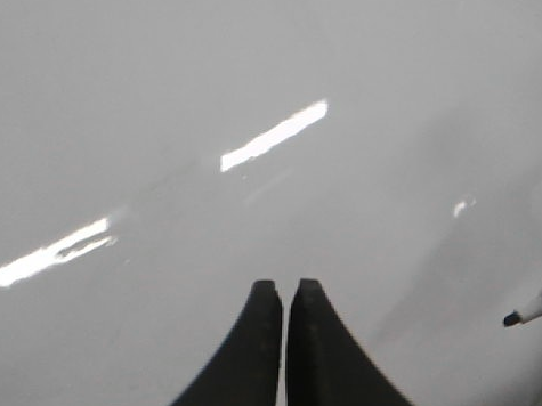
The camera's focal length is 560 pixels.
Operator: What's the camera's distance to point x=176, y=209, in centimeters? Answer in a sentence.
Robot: Point x=176, y=209 sits 25.3 centimeters from the camera.
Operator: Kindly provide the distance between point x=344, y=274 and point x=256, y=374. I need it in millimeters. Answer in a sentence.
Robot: The Euclidean distance from point x=344, y=274 to point x=256, y=374 measures 220 millimeters.
